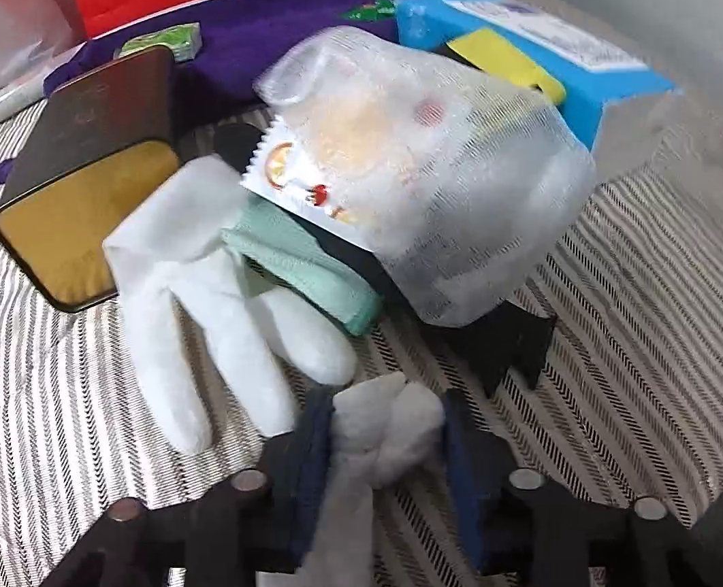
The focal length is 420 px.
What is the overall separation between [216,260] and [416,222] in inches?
2.53

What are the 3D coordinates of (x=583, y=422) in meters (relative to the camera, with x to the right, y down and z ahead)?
(0.073, 0.043, 0.120)

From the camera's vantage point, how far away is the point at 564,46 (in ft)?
0.534

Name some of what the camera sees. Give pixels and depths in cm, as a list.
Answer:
- dark tin [86, 177]: 11.3 cm

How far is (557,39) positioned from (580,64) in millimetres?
32

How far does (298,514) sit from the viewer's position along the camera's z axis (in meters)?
0.070

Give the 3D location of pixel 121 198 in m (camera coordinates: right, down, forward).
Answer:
(-0.083, -0.032, 0.125)

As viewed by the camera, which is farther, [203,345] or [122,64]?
[122,64]

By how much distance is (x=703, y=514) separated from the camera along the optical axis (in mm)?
94

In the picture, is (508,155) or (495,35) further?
(495,35)

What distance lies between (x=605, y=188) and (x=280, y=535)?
0.209 meters

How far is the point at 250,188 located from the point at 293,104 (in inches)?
1.24

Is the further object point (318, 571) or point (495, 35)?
point (495, 35)

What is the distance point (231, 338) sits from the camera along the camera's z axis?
12.3 cm

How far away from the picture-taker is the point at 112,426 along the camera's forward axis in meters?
0.124

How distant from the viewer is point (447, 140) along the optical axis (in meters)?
0.118

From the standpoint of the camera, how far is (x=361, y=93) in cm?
12.1

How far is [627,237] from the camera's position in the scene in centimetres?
16.7
